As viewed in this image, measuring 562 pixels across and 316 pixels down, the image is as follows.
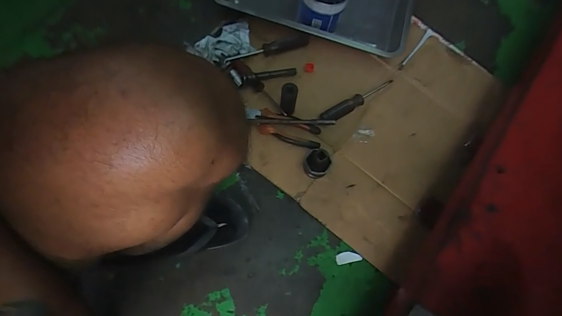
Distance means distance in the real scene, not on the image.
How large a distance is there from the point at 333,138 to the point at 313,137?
44mm

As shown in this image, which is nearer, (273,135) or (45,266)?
(45,266)

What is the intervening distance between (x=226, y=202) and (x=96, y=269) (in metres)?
0.252

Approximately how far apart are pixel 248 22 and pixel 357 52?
25.3 cm

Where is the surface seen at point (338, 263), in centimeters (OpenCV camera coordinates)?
(11.1, 20.2, 59.1)

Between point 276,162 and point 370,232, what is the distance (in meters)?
0.232

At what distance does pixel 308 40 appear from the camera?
68.7 centimetres

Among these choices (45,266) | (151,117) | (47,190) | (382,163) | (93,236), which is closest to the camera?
(151,117)

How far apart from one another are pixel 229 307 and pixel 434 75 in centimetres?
65.9

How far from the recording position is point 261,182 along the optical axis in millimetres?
623

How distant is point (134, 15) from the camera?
693 mm

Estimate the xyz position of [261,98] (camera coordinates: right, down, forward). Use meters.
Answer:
(-0.041, -0.128, 0.660)

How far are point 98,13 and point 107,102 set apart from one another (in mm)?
663

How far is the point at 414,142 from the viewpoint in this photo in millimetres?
653

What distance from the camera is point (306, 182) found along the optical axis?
2.042 feet

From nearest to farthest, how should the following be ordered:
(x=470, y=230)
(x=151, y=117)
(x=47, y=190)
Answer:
(x=151, y=117)
(x=47, y=190)
(x=470, y=230)

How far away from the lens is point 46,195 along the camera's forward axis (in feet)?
0.649

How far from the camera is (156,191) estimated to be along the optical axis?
19.4 cm

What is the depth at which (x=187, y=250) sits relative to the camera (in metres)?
0.548

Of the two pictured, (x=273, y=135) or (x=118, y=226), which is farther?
(x=273, y=135)

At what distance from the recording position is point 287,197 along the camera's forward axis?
621 millimetres

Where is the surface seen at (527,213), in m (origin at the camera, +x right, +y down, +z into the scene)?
(0.393, 0.088, 0.484)

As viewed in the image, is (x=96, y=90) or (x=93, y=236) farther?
(x=93, y=236)
